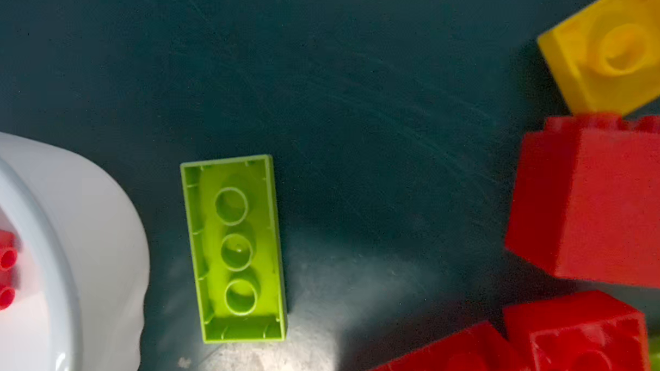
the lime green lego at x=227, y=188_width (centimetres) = 3
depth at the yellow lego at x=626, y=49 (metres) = 0.11
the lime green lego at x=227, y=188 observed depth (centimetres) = 13
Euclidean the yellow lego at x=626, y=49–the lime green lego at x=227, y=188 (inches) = 5
